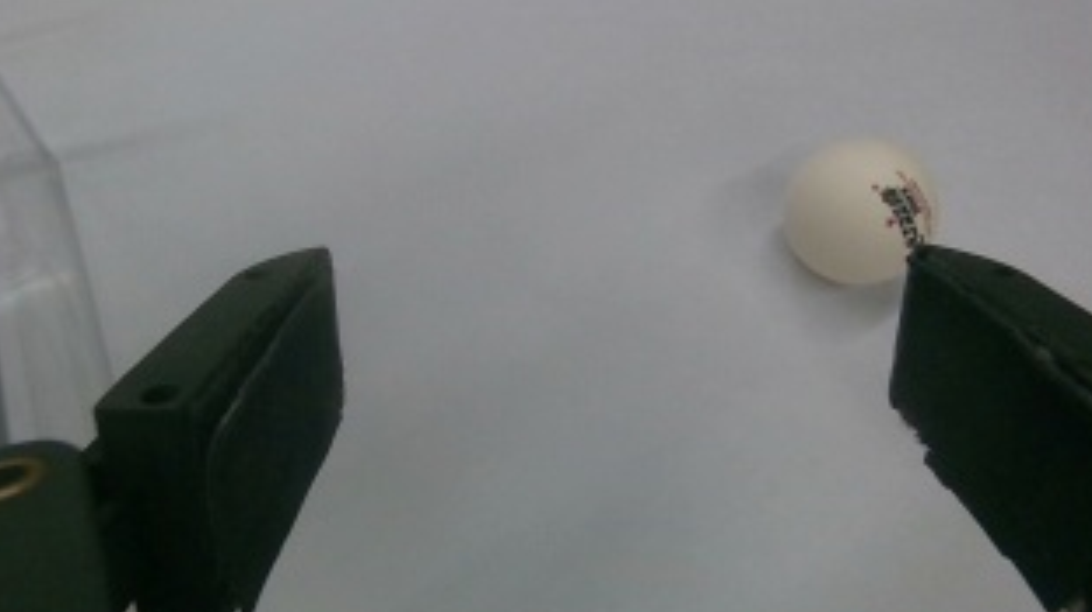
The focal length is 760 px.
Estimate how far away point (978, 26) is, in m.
0.296
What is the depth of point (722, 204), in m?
0.233
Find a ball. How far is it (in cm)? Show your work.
Location: (855, 208)
Edges: (859, 141), (859, 285)
Apparent size = 285 - 141 = 144 px
Physical size ≈ 3.7 cm
Distance from the camera = focal length * physical size / apparent size = 760 * 3.7 / 144 = 19.5 cm
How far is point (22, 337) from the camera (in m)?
0.190
